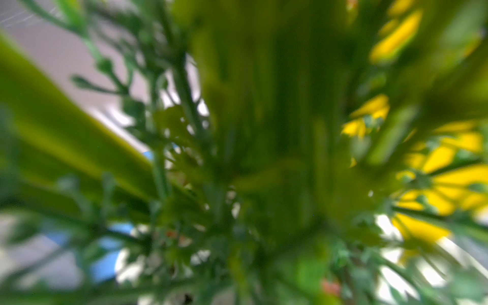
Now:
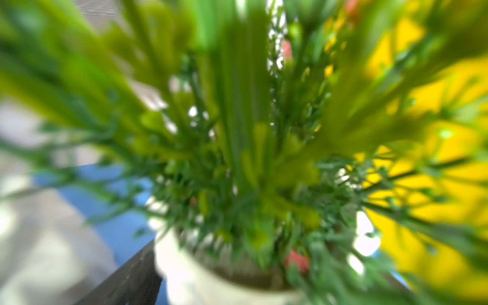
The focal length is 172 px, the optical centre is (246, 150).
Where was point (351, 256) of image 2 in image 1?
moved
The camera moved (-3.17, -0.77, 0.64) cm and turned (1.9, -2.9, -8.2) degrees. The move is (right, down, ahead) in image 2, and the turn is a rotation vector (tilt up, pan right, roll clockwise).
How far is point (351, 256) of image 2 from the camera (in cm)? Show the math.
In image 1: it moved, so can't triangulate
Depth ≈ 8.1 cm
